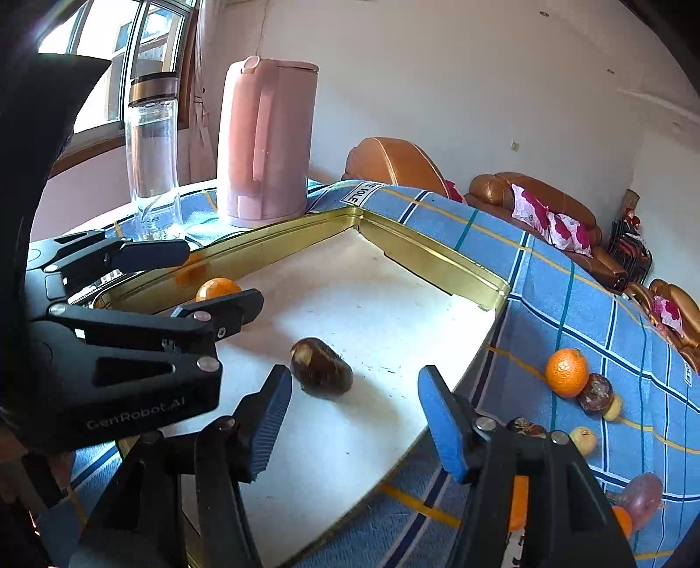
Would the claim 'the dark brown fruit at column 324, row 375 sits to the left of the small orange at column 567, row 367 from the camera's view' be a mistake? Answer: no
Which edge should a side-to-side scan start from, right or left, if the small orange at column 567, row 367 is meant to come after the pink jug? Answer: left
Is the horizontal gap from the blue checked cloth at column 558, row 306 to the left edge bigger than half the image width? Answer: yes
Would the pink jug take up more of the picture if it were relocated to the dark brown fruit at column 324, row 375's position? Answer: yes
